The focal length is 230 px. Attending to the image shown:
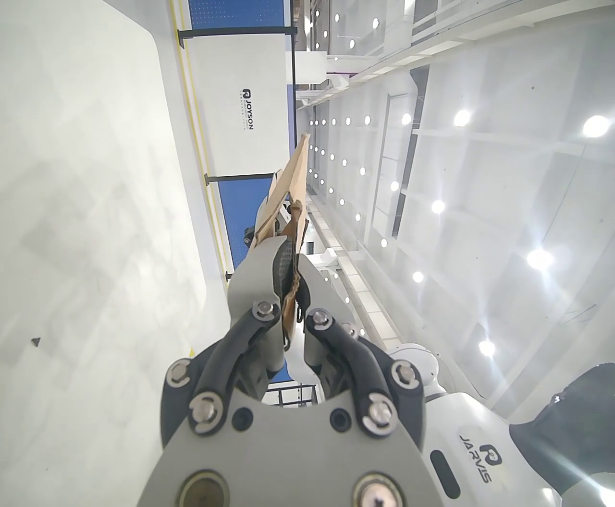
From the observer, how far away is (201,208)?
268.0 centimetres

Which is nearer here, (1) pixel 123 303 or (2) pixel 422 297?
(1) pixel 123 303

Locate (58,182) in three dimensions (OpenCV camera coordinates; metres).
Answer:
(-0.217, -0.070, 0.198)

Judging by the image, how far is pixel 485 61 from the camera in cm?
339.0

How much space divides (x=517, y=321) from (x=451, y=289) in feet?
3.845

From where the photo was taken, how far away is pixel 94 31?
0.231 meters

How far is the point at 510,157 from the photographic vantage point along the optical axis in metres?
3.357

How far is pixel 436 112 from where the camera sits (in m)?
4.372

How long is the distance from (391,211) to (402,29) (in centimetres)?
359.4

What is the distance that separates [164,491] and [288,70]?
3.173 m

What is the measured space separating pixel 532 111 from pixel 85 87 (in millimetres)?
4959

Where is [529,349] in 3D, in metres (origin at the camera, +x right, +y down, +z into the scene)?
(3.635, 1.406, 3.271)

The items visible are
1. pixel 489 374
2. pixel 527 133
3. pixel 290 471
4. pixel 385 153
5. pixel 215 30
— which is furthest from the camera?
pixel 385 153

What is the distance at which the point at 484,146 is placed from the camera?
12.152 ft

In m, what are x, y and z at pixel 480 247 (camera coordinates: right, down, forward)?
(3.324, -0.196, 3.969)

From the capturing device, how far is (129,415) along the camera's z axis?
278 mm

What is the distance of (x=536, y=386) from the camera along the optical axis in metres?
3.167

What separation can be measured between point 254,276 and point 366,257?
7.111 meters

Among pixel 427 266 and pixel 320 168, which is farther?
pixel 320 168

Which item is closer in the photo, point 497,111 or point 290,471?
point 290,471

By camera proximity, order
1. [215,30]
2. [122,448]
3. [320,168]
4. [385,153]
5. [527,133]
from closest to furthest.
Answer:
[122,448], [215,30], [527,133], [385,153], [320,168]

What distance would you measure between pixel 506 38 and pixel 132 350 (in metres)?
5.592

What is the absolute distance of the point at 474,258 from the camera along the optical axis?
4.071 metres
